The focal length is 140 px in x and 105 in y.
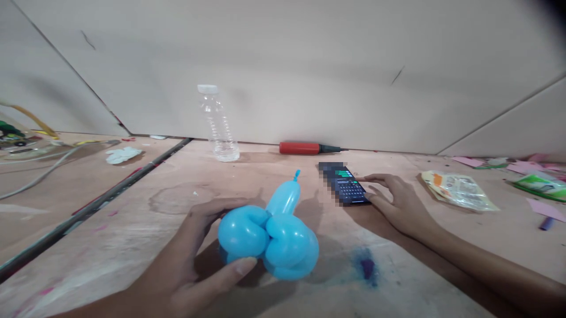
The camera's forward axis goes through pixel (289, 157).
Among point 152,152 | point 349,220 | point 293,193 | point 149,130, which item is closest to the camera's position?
point 293,193

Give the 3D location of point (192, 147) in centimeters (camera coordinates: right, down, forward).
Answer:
(-29.2, -3.8, 42.9)

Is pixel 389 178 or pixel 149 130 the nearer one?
pixel 389 178

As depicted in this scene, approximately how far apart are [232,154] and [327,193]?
0.269 metres

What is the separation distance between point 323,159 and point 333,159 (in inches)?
1.33

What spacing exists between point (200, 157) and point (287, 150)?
243mm

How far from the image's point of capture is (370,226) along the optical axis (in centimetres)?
25.7

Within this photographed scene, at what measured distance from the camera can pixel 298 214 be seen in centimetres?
26.6

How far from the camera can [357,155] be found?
488mm

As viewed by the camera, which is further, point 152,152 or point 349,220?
point 152,152

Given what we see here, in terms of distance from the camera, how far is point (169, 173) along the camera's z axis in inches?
12.77

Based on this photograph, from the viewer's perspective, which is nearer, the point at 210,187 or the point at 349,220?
the point at 349,220

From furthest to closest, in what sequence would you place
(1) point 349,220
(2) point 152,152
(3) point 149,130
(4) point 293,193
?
(3) point 149,130 → (2) point 152,152 → (1) point 349,220 → (4) point 293,193

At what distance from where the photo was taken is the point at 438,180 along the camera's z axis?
38.8cm

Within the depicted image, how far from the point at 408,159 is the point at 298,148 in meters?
0.418

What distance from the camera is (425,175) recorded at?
41.1 centimetres

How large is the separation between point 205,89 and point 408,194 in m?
0.428

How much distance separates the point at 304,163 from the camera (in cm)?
40.7

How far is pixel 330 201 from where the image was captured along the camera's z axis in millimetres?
300

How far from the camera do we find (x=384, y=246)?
231 mm

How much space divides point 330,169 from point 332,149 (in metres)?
0.101

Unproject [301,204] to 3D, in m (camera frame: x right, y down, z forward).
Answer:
(0.023, 0.127, 0.288)

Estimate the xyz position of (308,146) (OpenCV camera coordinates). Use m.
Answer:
(0.057, -0.042, 0.433)
